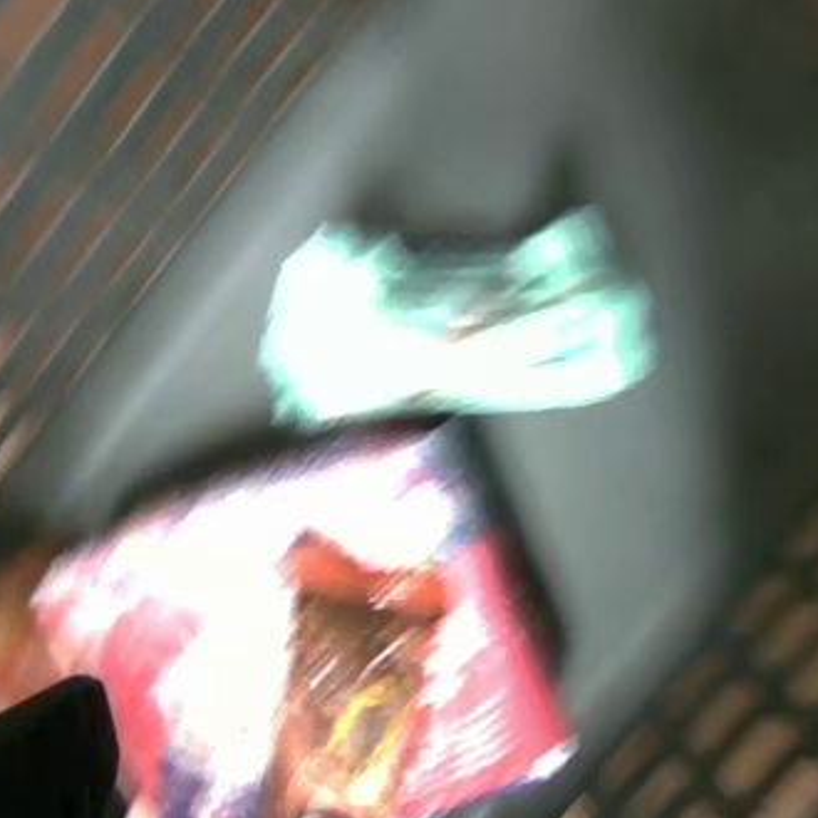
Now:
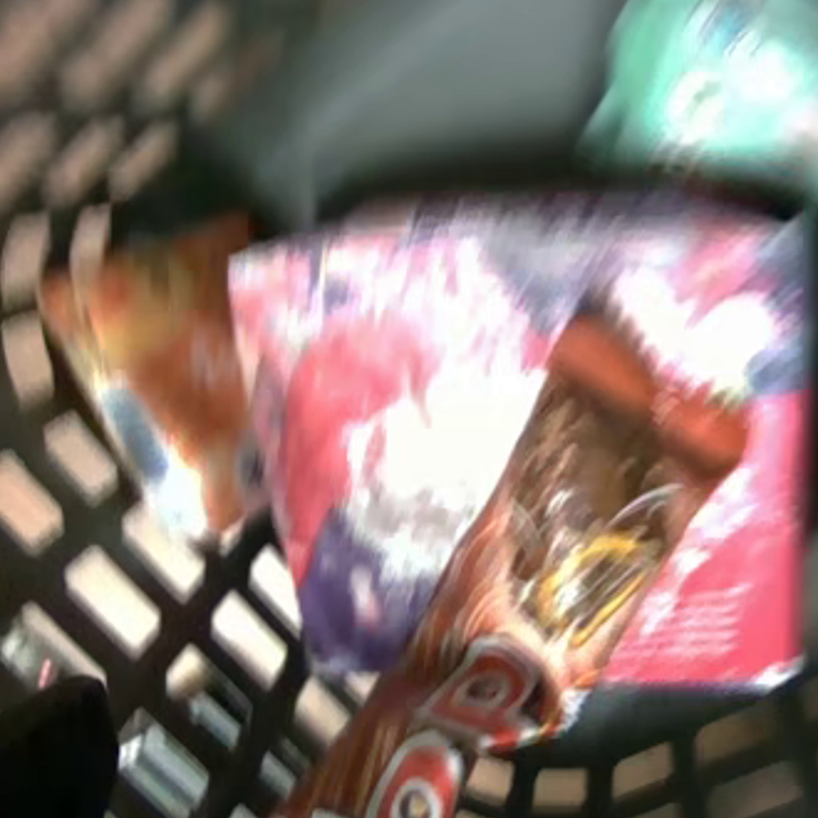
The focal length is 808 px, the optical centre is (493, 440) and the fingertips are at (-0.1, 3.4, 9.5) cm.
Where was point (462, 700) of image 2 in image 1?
out of view
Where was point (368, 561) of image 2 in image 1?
[199, 790]
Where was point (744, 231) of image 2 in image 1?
[402, 445]
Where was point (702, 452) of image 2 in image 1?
[416, 607]
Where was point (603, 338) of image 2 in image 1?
[317, 550]
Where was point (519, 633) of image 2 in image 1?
[324, 798]
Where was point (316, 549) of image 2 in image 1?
[156, 795]
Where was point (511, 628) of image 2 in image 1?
[318, 796]
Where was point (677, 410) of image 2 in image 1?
[386, 583]
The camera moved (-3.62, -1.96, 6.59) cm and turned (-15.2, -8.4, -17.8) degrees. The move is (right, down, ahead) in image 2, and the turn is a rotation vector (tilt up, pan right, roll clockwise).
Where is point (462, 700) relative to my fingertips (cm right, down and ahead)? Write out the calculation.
Same point in image 1: out of view, so can't triangulate
Estimated depth ~ 17.0 cm
Right of the camera = (x - centre x) * depth / focal length = (462 - 493) * 17.0 / 808 = -0.7 cm
Down from the camera = (y - centre y) * depth / focal length = (700 - 440) * 17.0 / 808 = 5.5 cm
Offset = (right, down, depth) - fingertips = (-0.7, 5.5, 17.0) - (-0.1, 3.4, 9.5) = (-0.6, 2.1, 7.5) cm
If I closed now, would that point be between the fingertips? no
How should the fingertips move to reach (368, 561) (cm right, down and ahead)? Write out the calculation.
Same point in image 1: (199, 790)
Lens distortion: small
Corrected for the turn = (199, 790) rotated by (15.2, 8.4, 17.8) degrees = (288, 474)
Disparity in y = 474 - 561 = -87 px
Pixels from centre = 474 - 440 = 34 px
Depth = (focal length * move down - pixels from centre * move ahead) / disparity = (808 * (-1.96) - 34 * 6.59) / (-87) = (-1583.68 - 224.06) / (-87) = -1807.74 / (-87) = 20.8 cm
Right of the camera = (x - centre x) * depth / focal length = (368 - 493) * 20.8 / 808 = -3.2 cm
Down from the camera = (y - centre y) * depth / focal length = (561 - 440) * 20.8 / 808 = 3.1 cm
Offset = (right, down, depth) - fingertips = (-3.2, 3.1, 20.8) - (-0.1, 3.4, 9.5) = (-3.1, -0.3, 11.3) cm
If I closed now, would that point be between the fingertips? no
